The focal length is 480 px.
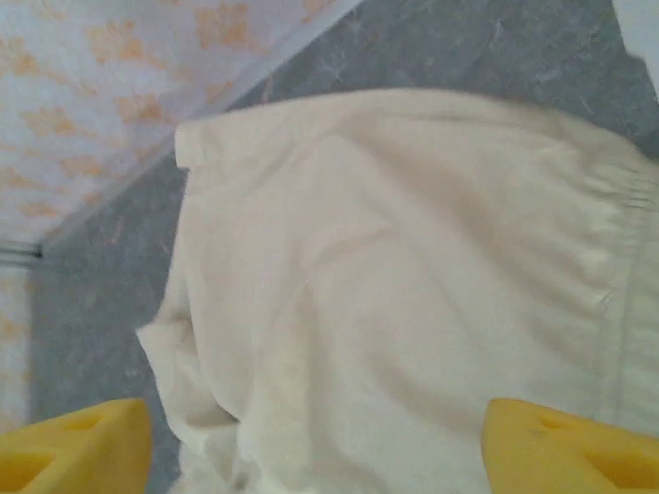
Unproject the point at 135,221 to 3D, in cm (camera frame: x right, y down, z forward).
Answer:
(-22.3, -2.9, 54.0)

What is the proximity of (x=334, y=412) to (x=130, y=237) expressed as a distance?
1.208 feet

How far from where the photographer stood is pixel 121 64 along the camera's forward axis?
43.1 centimetres

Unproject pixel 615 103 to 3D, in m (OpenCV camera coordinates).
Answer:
(0.144, -0.072, 0.242)

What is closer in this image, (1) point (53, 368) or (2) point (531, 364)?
(2) point (531, 364)

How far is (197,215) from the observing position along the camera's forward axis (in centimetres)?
39.3

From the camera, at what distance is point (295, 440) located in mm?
284

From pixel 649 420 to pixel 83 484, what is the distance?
0.209 meters

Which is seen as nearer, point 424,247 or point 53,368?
point 424,247

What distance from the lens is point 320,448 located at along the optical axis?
28.0 cm

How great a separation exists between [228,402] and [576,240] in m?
0.248

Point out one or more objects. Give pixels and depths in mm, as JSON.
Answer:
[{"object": "elastic waistband", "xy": [629, 283], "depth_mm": 213}]

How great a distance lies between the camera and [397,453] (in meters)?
0.257

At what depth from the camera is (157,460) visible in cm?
45.6

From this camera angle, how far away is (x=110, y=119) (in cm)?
50.1

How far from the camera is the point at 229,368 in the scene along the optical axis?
346 millimetres

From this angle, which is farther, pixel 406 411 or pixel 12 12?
pixel 12 12

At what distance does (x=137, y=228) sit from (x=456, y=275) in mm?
405
